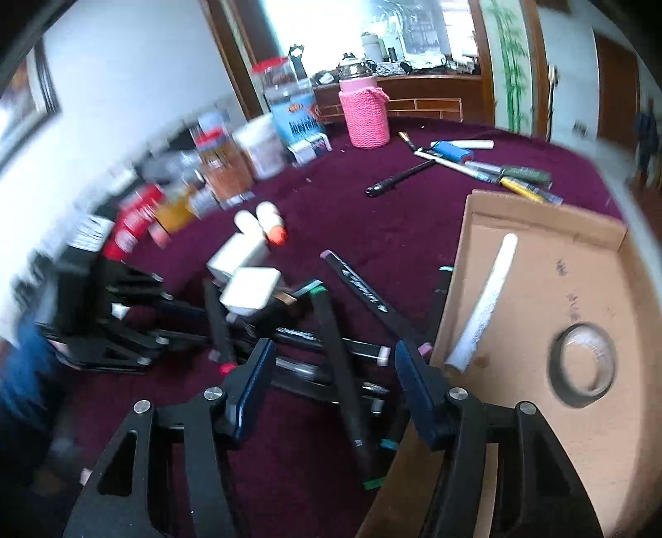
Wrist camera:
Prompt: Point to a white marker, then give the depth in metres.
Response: (488, 298), 0.16 m

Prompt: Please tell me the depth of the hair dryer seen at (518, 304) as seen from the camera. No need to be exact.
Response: Not in this picture.

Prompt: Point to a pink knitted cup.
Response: (366, 113)

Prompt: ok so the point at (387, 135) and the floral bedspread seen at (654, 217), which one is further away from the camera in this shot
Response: Not in this picture.

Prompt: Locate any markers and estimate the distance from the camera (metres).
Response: (344, 364), 0.15 m

